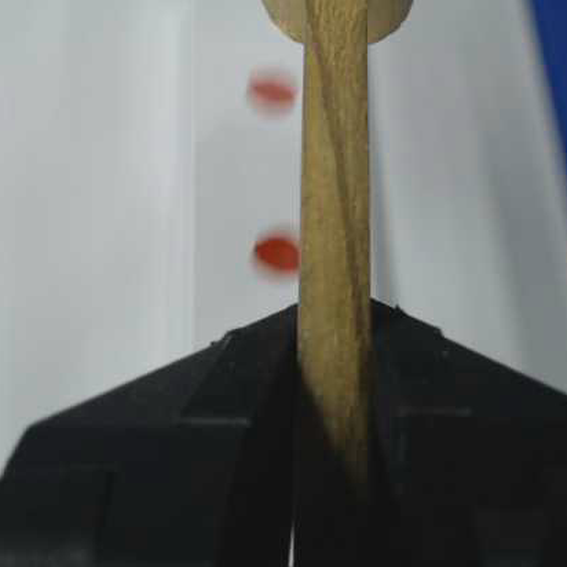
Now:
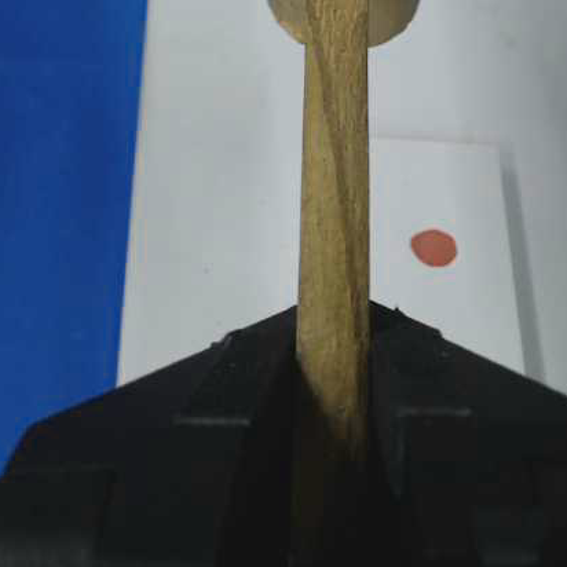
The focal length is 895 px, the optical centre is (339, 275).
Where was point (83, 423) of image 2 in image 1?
on the gripper
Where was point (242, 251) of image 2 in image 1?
[58, 81]
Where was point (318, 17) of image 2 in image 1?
moved
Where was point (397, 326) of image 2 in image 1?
on the gripper
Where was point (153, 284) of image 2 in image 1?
out of view
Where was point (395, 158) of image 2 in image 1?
out of view
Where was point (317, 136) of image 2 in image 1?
moved
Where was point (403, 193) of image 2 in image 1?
[243, 22]
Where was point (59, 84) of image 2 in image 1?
out of view
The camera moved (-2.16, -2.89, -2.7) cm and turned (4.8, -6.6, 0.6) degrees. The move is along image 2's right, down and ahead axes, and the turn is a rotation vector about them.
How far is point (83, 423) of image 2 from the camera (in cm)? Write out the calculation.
Same point in image 1: it moves with the camera, so can't triangulate
Depth ≈ 8.9 cm
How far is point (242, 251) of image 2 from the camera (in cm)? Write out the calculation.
Same point in image 1: (58, 81)
Lens distortion: small
Corrected for the turn = (58, 81) rotated by (-4.8, 6.6, -0.6) degrees = (169, 165)
Disparity in y = 165 − 251 = -86 px
Pixels from centre = 165 − 275 = -110 px
Depth = (focal length × move down − pixels from centre × move ahead) ÷ disparity = (895 × (-2.89) − (-110) × (-2.7)) ÷ (-86) = (-2586.55 − 297) ÷ (-86) = -2883.55 ÷ (-86) = 33.5 cm
